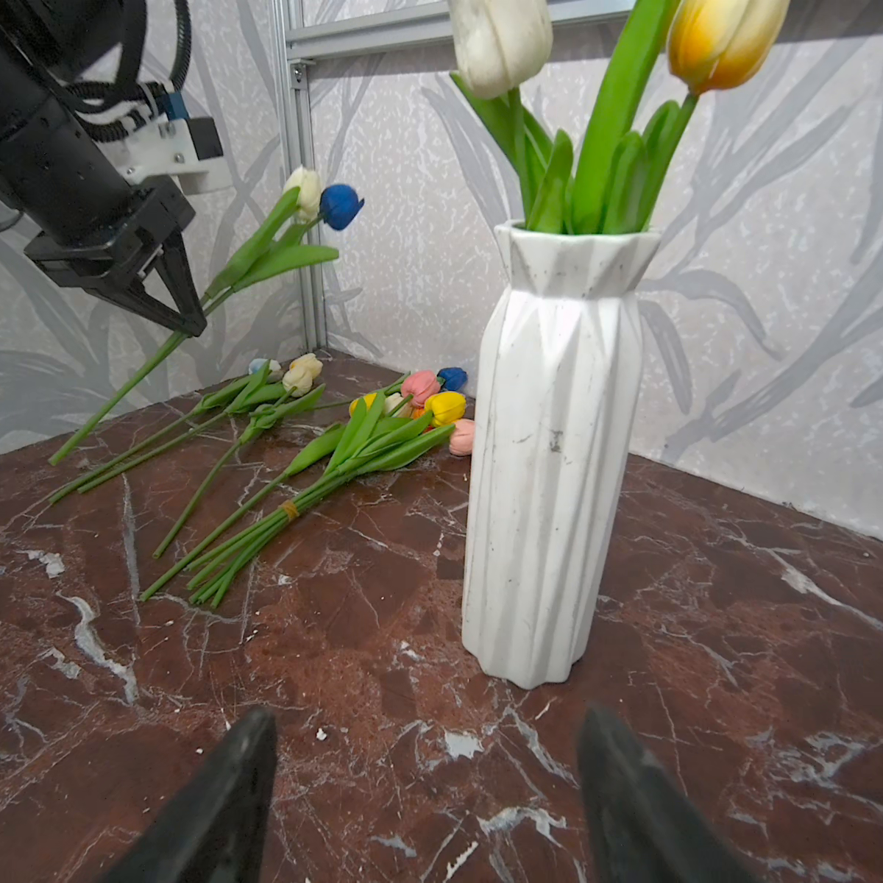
If a gripper meant to grasp the leftmost of the yellow tulip at (721, 32) or the white tulip at (500, 29) in the image slipped onto the other one, which did it end up grasping?
=> The yellow tulip
Along the image's horizontal, which way should someone push the yellow tulip at (721, 32) to move it toward the white tulip at (500, 29), right or left?
=> Left
From the camera's view, if the gripper moved a little rightward, would the space between it and the white ribbed vase get smaller or larger?
=> Smaller
